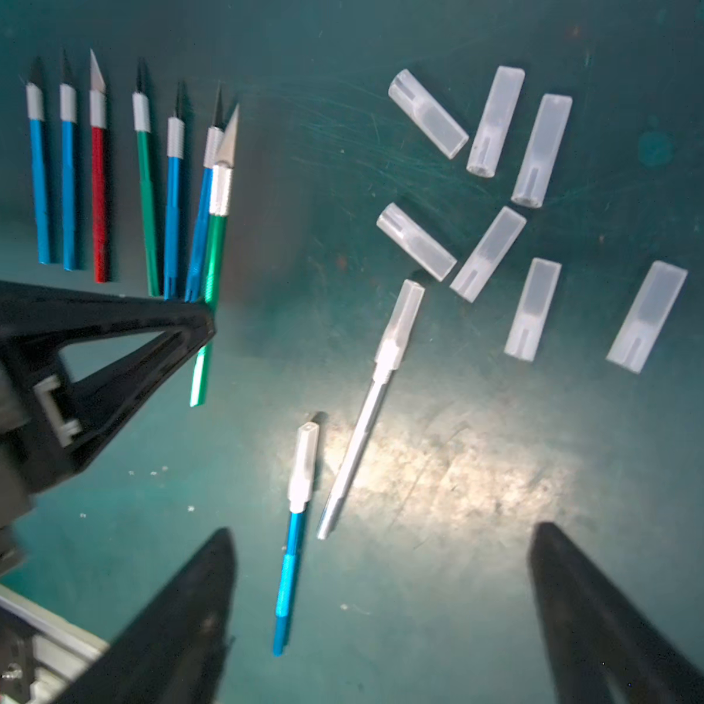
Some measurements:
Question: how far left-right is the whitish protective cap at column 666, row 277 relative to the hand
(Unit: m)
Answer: 0.11 m right.

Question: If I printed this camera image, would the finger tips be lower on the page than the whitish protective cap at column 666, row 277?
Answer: Yes.

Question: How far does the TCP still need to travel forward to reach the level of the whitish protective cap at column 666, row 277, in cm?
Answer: I'd say 8 cm.

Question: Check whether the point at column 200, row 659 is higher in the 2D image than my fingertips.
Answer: No.

